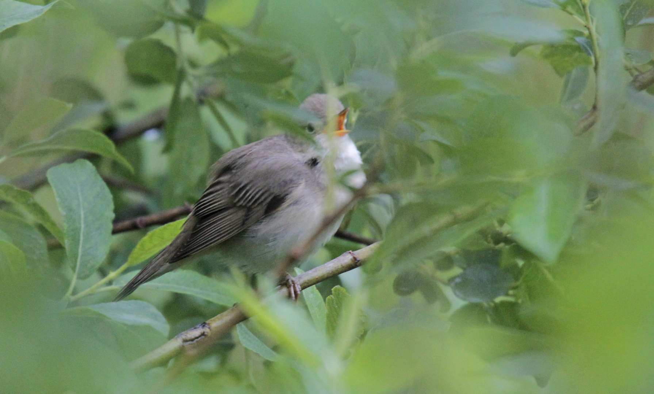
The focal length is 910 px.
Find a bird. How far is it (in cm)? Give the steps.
Location: (268, 199)
Opposite edges: (115, 299), (349, 136)
Size in the image = √((349 - 115)² + (299 - 136)²) = 285 px
True size ≈ 12.9 cm
Distance from the camera = focal length × true size / size in the image = 910 × 12.9 / 285 = 41.2 cm
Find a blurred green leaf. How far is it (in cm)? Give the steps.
Location: (75, 144)
Opposite edges: (15, 148), (115, 147)
Size in the image = √((115 - 15)² + (148 - 147)²) = 100 px
True size ≈ 3.8 cm
Distance from the camera = focal length × true size / size in the image = 910 × 3.8 / 100 = 34.6 cm
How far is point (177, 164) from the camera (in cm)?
40.3
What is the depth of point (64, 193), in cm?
32.6
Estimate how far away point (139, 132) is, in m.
0.483
